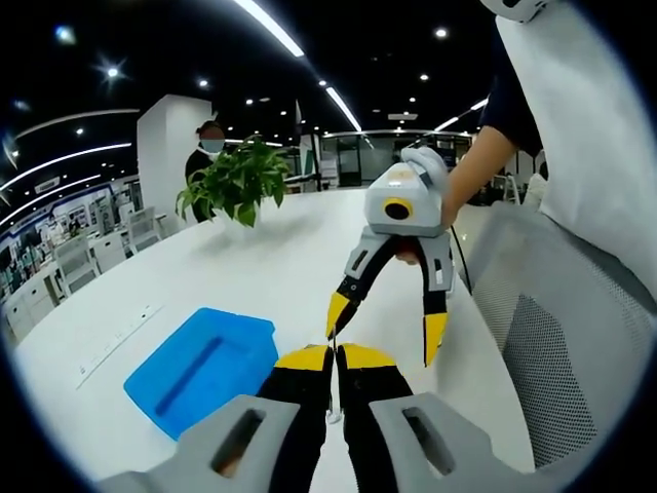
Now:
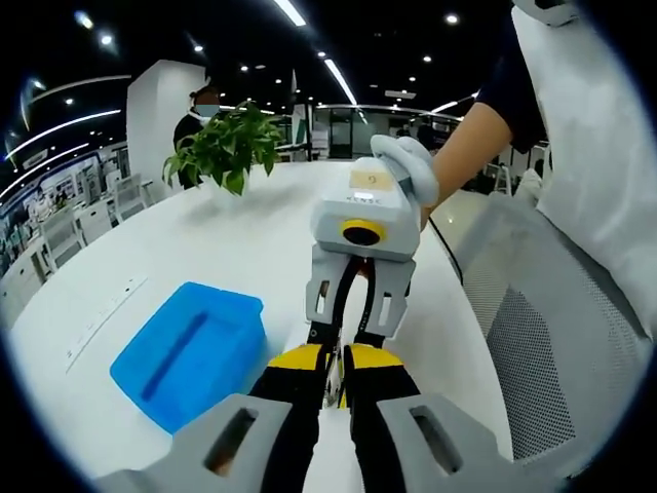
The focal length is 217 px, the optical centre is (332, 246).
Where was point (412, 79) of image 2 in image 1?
[412, 100]
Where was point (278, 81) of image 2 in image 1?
[283, 113]
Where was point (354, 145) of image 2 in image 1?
[363, 172]
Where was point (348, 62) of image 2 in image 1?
[349, 88]
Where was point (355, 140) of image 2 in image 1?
[363, 167]
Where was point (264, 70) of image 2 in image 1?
[269, 102]
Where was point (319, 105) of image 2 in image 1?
[325, 134]
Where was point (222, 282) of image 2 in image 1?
[237, 309]
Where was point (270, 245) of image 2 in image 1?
[283, 274]
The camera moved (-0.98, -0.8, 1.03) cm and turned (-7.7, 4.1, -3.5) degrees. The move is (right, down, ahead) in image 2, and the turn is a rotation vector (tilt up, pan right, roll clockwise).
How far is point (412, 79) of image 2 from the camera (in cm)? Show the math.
In image 1: (412, 100)
Lens distortion: too large to triangulate
Depth: about 363.7 cm
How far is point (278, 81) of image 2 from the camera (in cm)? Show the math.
In image 1: (283, 113)
Lens distortion: too large to triangulate
Depth: about 371.2 cm
